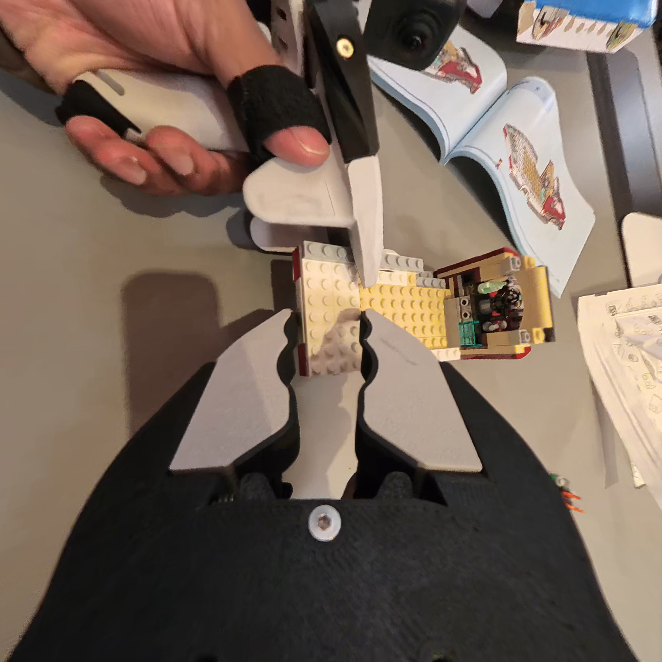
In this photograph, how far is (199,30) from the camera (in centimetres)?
9.8

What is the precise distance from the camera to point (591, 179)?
0.328m

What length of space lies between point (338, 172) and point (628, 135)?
505mm

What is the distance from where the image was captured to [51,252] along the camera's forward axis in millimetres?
146

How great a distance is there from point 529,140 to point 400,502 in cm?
32.6

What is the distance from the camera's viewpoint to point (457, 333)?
0.588 feet

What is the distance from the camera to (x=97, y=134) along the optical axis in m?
0.112

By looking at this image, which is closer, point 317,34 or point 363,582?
point 363,582

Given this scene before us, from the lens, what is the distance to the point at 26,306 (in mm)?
139

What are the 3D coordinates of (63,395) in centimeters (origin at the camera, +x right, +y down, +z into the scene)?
(-13.4, 3.2, 13.9)

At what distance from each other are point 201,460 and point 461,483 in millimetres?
58

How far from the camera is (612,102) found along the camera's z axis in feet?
1.207

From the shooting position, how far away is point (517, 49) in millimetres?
311

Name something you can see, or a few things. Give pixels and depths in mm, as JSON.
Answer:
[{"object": "smooth grey desk", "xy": [107, 250], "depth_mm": 154}, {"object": "toy brick model", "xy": [401, 308], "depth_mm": 170}, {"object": "open booklet", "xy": [501, 161], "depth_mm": 231}]

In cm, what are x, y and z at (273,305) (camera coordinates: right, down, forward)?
(-3.8, -1.7, 18.2)

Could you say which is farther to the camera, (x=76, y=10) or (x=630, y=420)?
(x=630, y=420)

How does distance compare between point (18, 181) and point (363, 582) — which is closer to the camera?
point (363, 582)

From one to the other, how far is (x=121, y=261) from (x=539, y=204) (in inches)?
13.99
